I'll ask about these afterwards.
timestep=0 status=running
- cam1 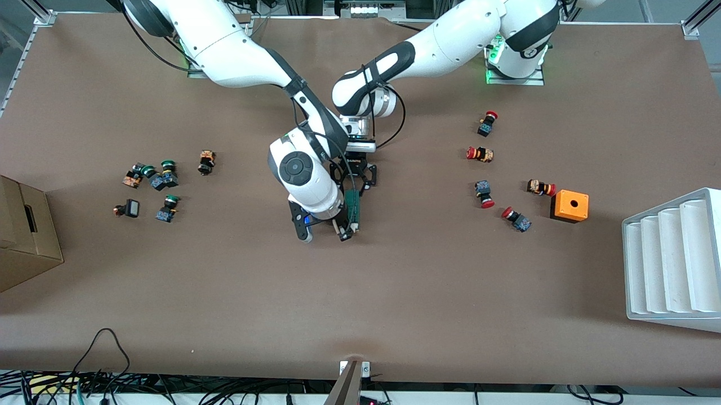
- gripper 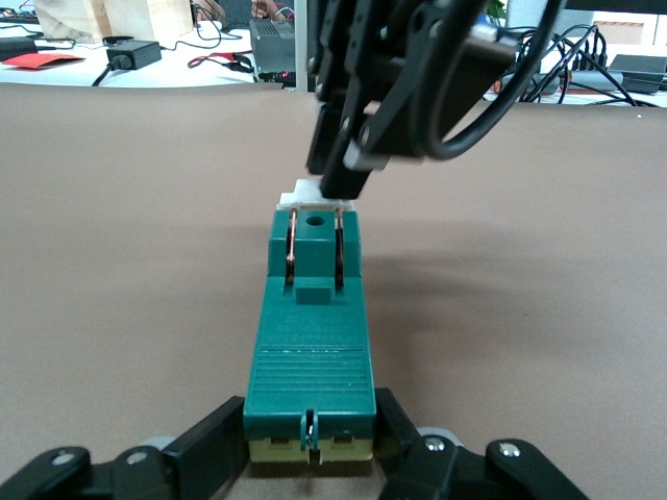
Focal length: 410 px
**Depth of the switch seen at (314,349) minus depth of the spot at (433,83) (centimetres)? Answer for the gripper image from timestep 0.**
2.3 centimetres

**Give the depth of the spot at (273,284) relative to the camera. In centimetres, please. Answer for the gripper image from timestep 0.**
17.3 centimetres

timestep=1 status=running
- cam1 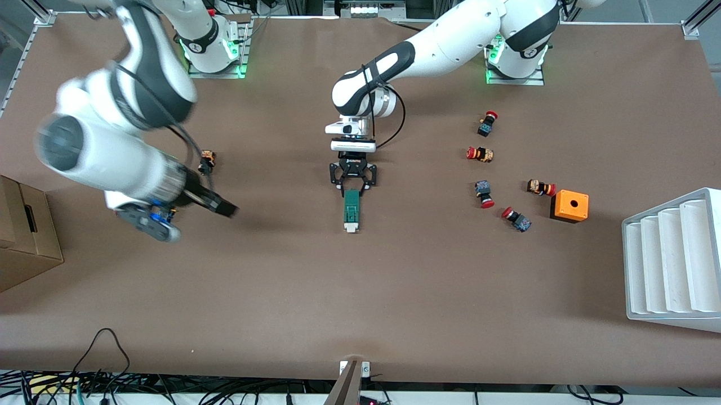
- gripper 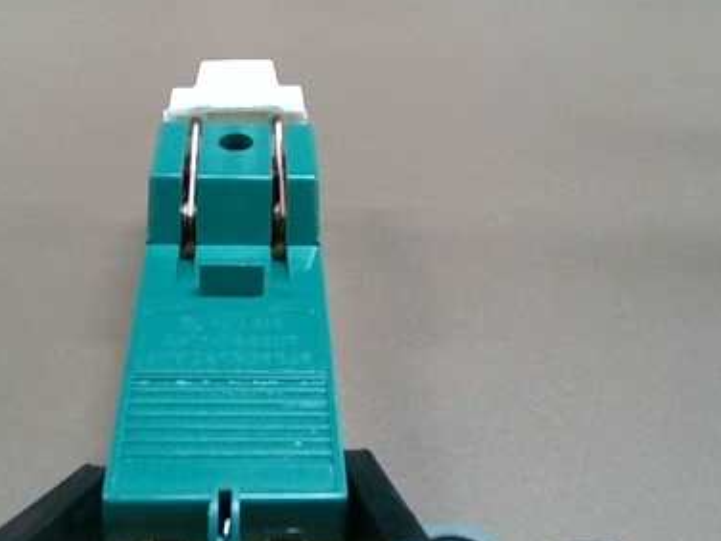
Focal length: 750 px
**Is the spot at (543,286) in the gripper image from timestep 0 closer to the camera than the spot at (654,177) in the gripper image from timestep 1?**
Yes

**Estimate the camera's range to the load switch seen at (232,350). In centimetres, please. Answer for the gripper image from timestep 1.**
15.2 centimetres

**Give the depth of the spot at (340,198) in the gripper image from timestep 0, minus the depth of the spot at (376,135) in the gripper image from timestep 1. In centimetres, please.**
-8.5 centimetres

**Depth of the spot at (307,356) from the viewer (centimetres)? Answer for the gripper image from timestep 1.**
15.3 centimetres

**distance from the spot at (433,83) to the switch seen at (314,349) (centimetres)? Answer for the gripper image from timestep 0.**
9.7 centimetres

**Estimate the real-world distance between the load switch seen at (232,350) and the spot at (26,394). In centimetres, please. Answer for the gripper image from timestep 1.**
5.9 centimetres

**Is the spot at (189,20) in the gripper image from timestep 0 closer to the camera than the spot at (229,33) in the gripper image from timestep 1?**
No

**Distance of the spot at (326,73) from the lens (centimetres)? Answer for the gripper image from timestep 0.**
19.4 centimetres

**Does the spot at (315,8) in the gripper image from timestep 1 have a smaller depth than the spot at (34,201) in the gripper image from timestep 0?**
No

